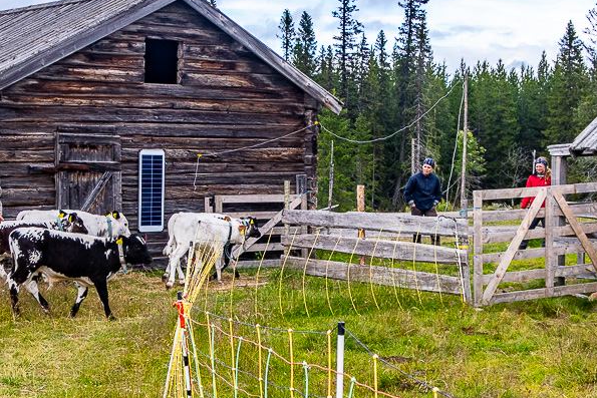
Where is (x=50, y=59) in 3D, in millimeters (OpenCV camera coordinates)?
(-4548, -2562, 14837)

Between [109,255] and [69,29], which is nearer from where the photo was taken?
[109,255]

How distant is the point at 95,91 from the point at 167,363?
27.9 ft

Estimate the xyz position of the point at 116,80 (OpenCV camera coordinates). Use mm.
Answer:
(-3558, -2321, 15927)

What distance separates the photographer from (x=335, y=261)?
549 inches

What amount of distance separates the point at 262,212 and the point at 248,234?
189 cm

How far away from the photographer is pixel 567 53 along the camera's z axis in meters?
74.9

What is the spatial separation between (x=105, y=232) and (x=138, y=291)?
116cm

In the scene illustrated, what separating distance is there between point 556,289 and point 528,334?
224cm

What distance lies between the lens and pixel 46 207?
1510 cm

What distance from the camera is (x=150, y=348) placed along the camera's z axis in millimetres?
9123

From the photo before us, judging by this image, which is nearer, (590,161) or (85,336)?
(85,336)

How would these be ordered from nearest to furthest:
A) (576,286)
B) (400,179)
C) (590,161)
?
(576,286) < (590,161) < (400,179)

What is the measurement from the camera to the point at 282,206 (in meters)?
18.1

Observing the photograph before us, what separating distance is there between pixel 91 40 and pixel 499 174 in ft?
202

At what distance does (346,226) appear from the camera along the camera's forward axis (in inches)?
536

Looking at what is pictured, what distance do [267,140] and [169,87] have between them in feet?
8.52

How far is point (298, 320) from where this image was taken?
11.5m

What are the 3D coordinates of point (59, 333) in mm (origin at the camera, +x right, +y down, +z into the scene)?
(-3090, 1741, 10470)

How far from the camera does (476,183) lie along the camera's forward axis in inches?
2828

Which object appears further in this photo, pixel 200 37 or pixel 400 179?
pixel 400 179

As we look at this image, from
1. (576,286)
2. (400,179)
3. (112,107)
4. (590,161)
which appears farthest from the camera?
(400,179)

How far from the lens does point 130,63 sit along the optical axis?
16.1 meters
